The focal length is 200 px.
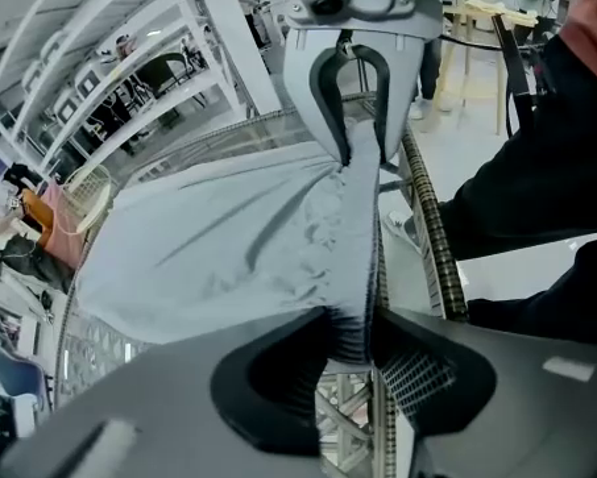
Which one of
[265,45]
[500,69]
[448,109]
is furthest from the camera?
[265,45]

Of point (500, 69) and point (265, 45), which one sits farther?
point (265, 45)

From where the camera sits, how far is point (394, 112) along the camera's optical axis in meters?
0.118

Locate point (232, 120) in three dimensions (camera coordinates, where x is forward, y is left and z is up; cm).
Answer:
(164.3, 65.0, 105.6)

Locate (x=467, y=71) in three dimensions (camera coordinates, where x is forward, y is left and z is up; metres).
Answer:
(0.718, -1.071, 1.109)

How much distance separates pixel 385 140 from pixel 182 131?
2491 mm

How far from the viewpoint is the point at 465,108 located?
39.26 inches

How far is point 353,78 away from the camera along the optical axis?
1.598 meters

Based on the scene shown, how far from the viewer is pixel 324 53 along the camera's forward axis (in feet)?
0.339

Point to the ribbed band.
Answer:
[352, 319]

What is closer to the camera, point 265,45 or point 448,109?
point 448,109

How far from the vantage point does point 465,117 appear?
0.980 metres

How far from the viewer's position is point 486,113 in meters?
0.908

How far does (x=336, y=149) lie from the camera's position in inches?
5.52

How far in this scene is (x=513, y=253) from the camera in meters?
0.666

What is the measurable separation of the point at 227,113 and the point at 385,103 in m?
2.107

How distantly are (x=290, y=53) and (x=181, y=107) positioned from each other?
3.088 m

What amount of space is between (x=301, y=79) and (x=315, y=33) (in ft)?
0.115
